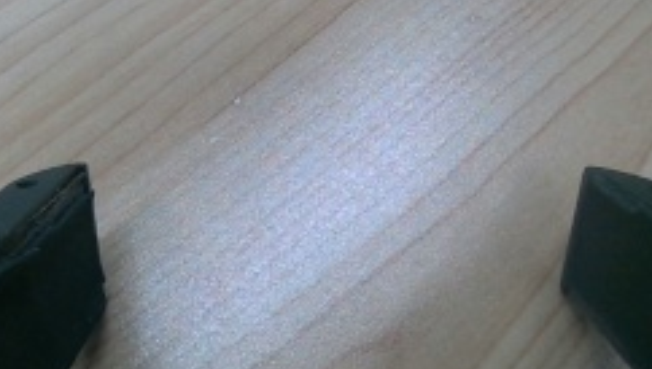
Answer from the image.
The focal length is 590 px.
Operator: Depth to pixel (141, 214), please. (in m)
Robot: It's roughly 0.105 meters from the lens.
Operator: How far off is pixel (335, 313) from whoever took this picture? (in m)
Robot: 0.099 meters.
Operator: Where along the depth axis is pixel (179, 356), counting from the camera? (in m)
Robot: Depth: 0.094 meters.
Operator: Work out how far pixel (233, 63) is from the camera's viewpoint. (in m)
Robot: Roughly 0.121 meters.
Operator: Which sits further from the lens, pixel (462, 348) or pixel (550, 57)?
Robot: The farther one is pixel (550, 57).
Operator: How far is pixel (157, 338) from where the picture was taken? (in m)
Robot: Pixel (157, 338) sits about 0.095 meters away.
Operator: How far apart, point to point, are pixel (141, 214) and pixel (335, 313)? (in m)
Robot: Estimated: 0.039 meters.
